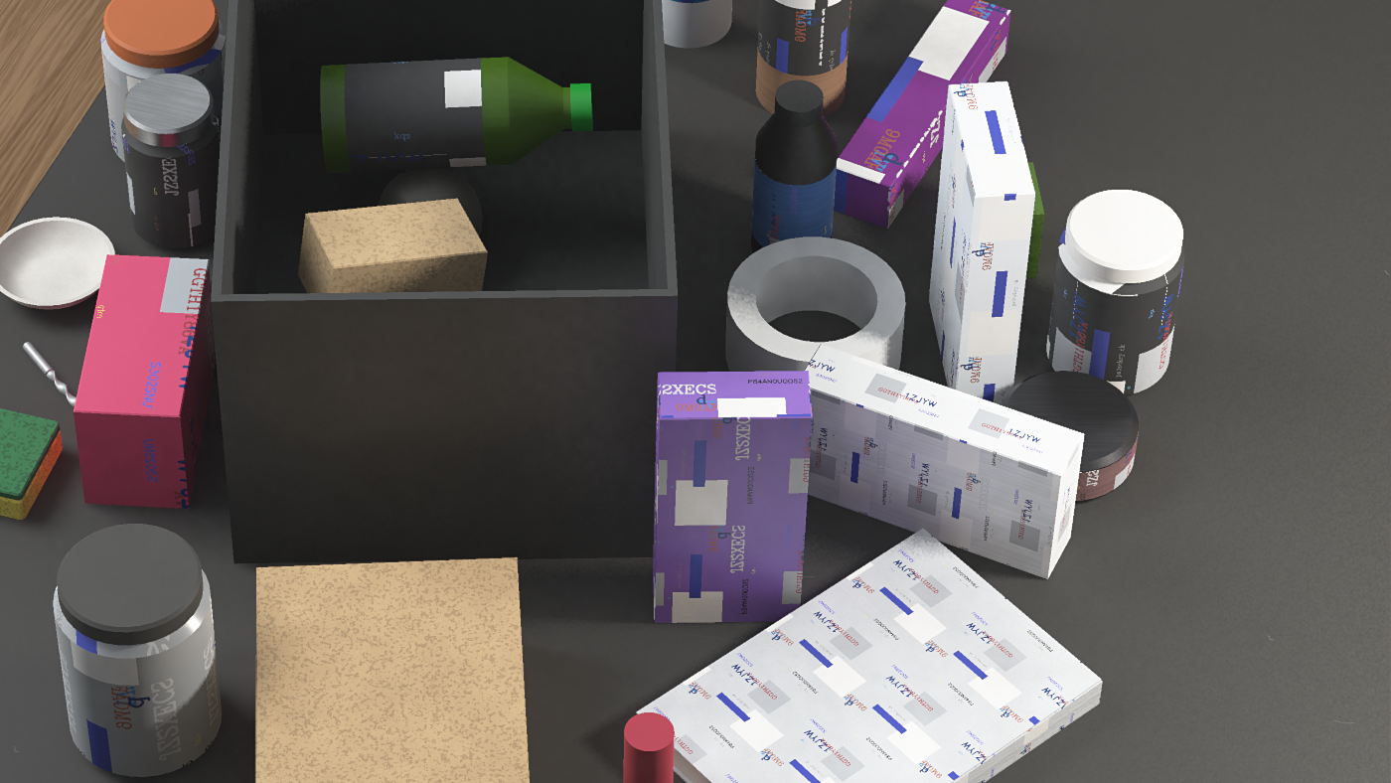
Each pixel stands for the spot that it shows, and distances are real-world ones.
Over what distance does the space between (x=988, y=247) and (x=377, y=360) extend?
0.380 m

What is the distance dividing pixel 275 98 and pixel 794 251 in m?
0.368

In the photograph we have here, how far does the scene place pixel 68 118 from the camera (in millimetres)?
3975

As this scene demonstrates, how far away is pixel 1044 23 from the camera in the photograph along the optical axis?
2.769 m

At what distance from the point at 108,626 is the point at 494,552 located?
0.290 metres

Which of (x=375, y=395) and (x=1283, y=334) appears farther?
(x=1283, y=334)

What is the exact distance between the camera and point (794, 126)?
2.518 m

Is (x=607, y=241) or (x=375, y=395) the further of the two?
(x=607, y=241)

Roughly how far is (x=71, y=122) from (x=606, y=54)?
1.452 meters

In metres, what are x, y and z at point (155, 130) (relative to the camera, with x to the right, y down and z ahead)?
(-0.336, -0.162, 2.519)

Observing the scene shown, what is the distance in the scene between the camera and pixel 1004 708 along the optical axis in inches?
91.32

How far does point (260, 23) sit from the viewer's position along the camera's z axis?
2.599 metres

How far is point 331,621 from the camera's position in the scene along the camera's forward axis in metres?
2.280

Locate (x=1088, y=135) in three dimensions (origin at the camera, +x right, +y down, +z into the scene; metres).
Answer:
(0.261, -0.170, 2.691)

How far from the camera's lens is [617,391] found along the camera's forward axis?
7.603 feet

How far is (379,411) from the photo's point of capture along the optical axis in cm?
232.2
